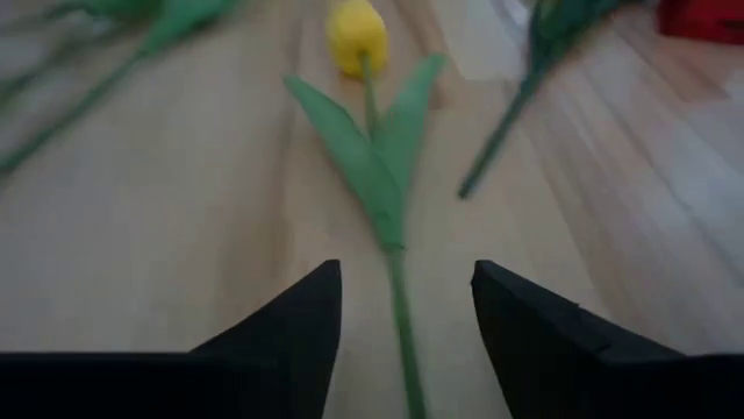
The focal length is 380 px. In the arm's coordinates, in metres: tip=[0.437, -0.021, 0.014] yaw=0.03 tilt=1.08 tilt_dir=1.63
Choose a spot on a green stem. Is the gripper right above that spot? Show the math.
Green stem: pixel (412, 377)
Where the gripper would land: (410, 314)
Error right in the image ≈ -0.001 m
Error up in the image ≈ -0.020 m
Image right, in the arm's axes = (cos(yaw), sin(yaw)) = (cos(0.03), sin(0.03)) = (1.000, 0.030)
Image up, in the arm's axes = (-sin(yaw), cos(yaw)) = (-0.030, 1.000)
Move = error right · image right + error up · image up = -0.001 · (1.000, 0.030) + (-0.020) · (-0.030, 1.000) = (0.000, -0.020) m
New position = tip + move = (0.437, -0.021) + (0.000, -0.020) = (0.437, -0.041) m
Length of the move = √(0.000² + (-0.020)²) = 0.02000 m
Lined up (within 0.02 m)? 0.02000 ≥ 0.02, so no
